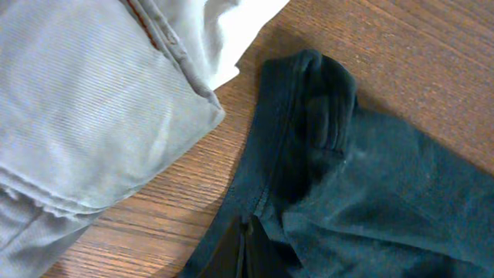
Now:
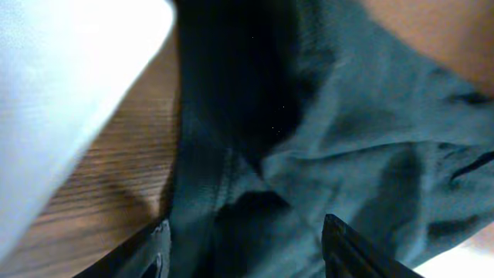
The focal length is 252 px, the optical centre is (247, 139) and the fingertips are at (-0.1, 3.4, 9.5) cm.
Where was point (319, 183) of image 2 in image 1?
[333, 254]
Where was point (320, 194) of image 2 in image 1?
[331, 265]
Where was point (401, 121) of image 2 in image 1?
[434, 230]
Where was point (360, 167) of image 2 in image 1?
[381, 258]
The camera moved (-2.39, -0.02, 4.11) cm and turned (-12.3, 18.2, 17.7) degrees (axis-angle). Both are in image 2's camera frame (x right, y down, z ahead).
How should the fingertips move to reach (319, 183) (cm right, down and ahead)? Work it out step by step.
Match in image 1: (333, 254)
Lens distortion: small
With the camera's turn undone = (333, 254) rotated by (12.3, -18.2, -17.7) degrees = (267, 173)
Parallax in x = 267 − 319 = -52 px
Pixels from centre = 267 − 247 = 20 px
Depth = (focal length × move right − pixels from centre × move ahead) / parallax = (252 × (-2.39) − 20 × 4.11) / (-52) = (-602.28 − 82.2) / (-52) = -684.48 / (-52) = 13.2 cm
Right of the camera = (x − centre x) × depth / focal length = (319 − 247) × 13.2 / 252 = 3.8 cm
Down from the camera = (y − centre y) × depth / focal length = (183 − 139) × 13.2 / 252 = 2.3 cm
Offset = (right, down, depth) − fingertips = (3.8, 2.3, 13.2) − (-0.1, 3.4, 9.5) = (3.9, -1.1, 3.7) cm
Would closing now pinch that exact spot? no
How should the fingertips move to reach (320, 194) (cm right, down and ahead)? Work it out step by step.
Match in image 1: (331, 265)
Lens distortion: small
With the camera's turn undone = (331, 265) rotated by (12.3, -18.2, -17.7) degrees = (268, 182)
Parallax in x = 268 − 320 = -52 px
Pixels from centre = 268 − 247 = 21 px
Depth = (focal length × move right − pixels from centre × move ahead) / parallax = (252 × (-2.39) − 21 × 4.11) / (-52) = (-602.28 − 86.31) / (-52) = -688.59 / (-52) = 13.2 cm
Right of the camera = (x − centre x) × depth / focal length = (320 − 247) × 13.2 / 252 = 3.8 cm
Down from the camera = (y − centre y) × depth / focal length = (194 − 139) × 13.2 / 252 = 2.9 cm
Offset = (right, down, depth) − fingertips = (3.8, 2.9, 13.2) − (-0.1, 3.4, 9.5) = (3.9, -0.5, 3.7) cm
Would closing now pinch that exact spot? no
